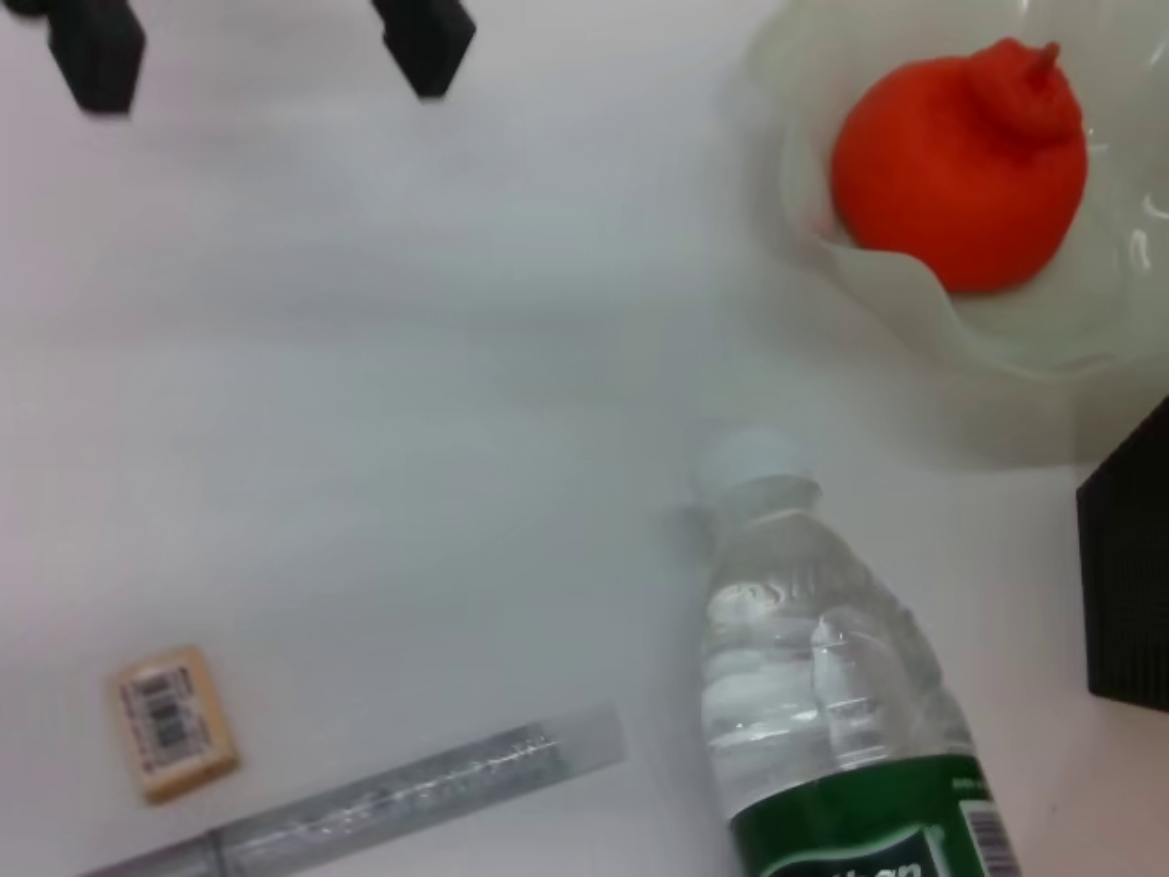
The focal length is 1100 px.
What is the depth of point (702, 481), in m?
0.307
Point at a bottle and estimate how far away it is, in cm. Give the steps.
Position in the image: (822, 695)
Opposite edges: (703, 737), (936, 659)
Size in pixels = sqrt((936 - 703)^2 + (737 - 659)^2) = 246 px
True size: about 5.7 cm
Depth = focal length * true size / size in pixels = 1100 * 5.7 / 246 = 25.5 cm
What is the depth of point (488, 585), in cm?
30.9
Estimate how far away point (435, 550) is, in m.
0.312
